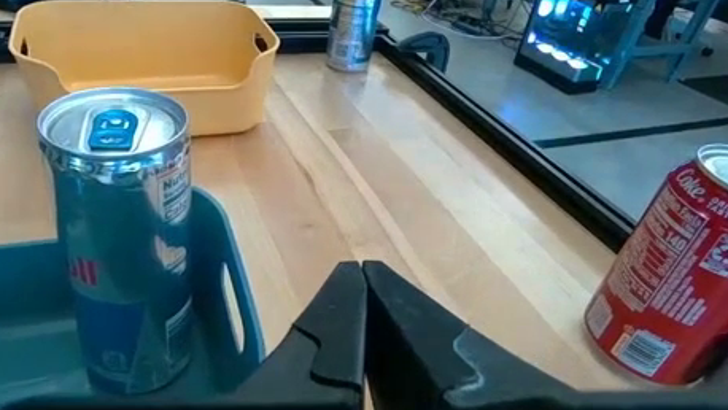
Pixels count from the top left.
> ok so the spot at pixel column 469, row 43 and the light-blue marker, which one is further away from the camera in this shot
I can't find the light-blue marker in this picture.
